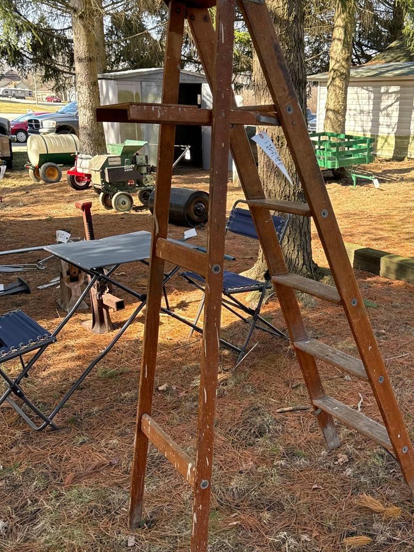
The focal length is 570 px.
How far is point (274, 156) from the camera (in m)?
2.375
